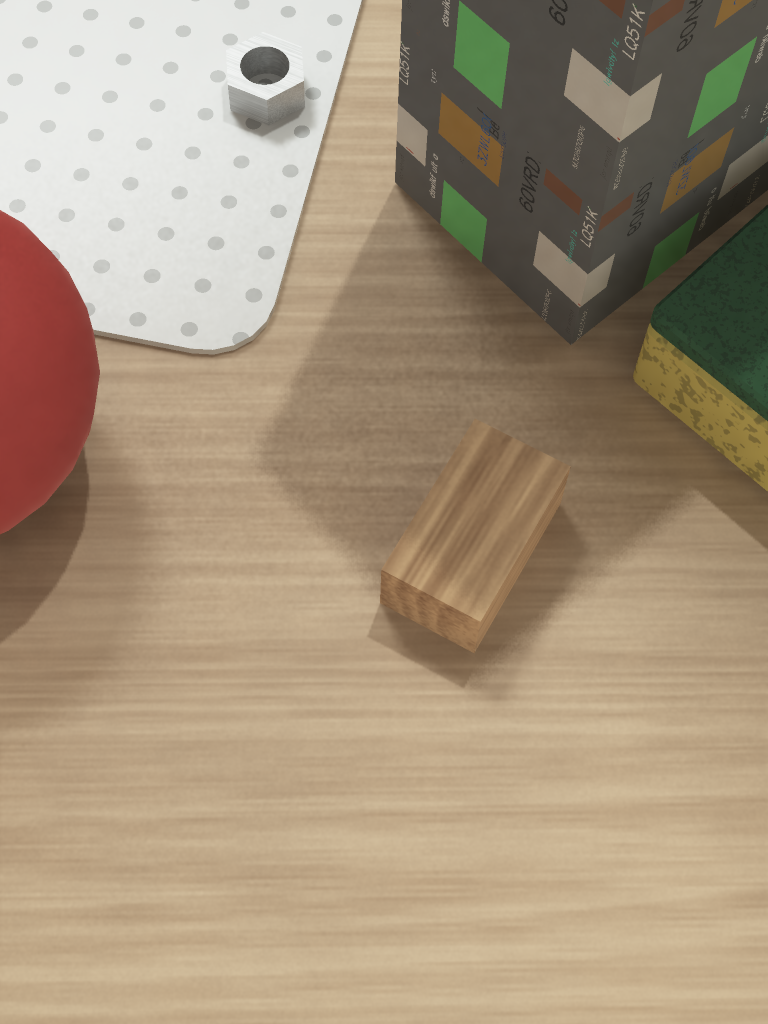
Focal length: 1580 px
In terms of distance to the camera, which is greater: the spot at (383, 46) or the block located at (473, 535)?
the spot at (383, 46)
In terms of distance to the camera, which is greater: the spot at (751, 64) or the spot at (696, 231)?
the spot at (696, 231)
In terms of distance to the camera, which is greater: the spot at (541, 268) or the spot at (21, 323)?
the spot at (541, 268)
For this image, determine the depth of the spot at (762, 345). Give it in inches.
13.6 inches
Distance of the block located at (473, 535) relative to the spot at (762, 345) in inches?
3.0 inches
Straight-line distance, the spot at (673, 894) to the spot at (21, 323) in inches?
6.9 inches
If I'm looking through this camera, how far away is the spot at (673, 894) in inches?
12.8 inches
